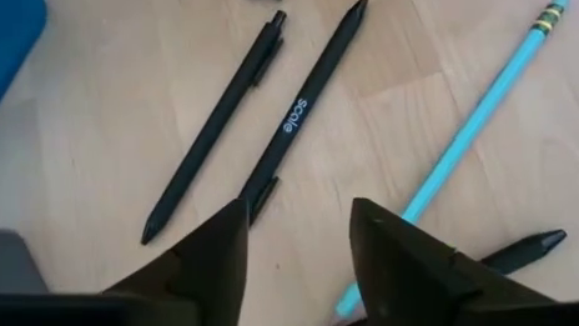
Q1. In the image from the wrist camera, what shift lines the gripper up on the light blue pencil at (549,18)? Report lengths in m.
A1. 0.118 right; 0.049 up

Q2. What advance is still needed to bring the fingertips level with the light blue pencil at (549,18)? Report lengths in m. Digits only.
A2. 0.095

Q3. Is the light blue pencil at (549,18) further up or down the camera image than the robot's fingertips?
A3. up

